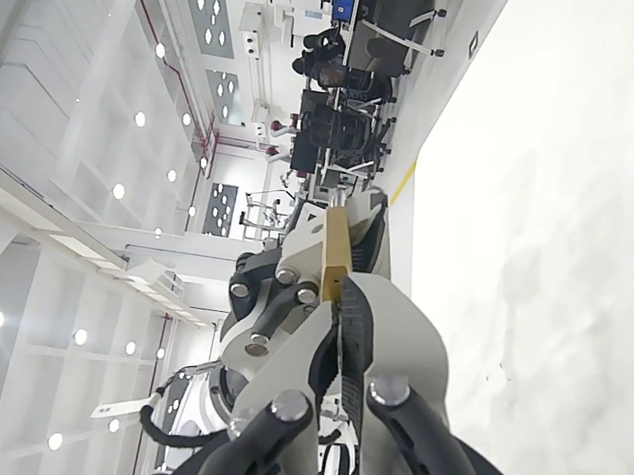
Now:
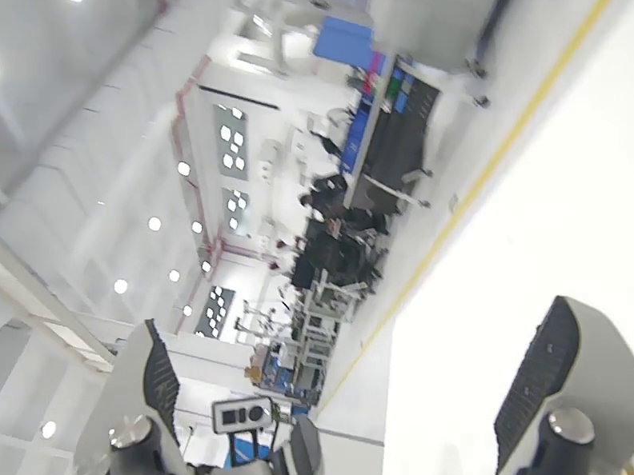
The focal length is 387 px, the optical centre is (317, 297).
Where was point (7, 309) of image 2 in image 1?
[9, 226]
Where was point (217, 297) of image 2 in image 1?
[220, 195]
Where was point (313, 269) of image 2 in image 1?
[315, 149]
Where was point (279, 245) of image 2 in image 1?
[275, 126]
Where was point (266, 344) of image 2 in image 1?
[274, 237]
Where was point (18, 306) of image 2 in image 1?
[19, 221]
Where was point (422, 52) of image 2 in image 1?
out of view
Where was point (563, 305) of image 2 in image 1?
moved
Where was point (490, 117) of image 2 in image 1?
out of view
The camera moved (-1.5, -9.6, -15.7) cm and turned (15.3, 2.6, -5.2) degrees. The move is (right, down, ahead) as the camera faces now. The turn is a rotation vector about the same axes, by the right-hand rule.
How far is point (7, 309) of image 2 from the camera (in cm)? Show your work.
In image 1: (9, 226)
Lens distortion: too large to triangulate
Depth by eye ≈ 343.7 cm
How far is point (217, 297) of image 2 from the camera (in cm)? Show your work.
In image 1: (220, 195)
Lens distortion: small
Without the rotation = (220, 195) rotated by (-15.3, -2.6, 5.2) degrees = (210, 291)
Shift in x = 210 - 217 = -7 px, too small to triangulate
Depth by eye ≈ 603.8 cm
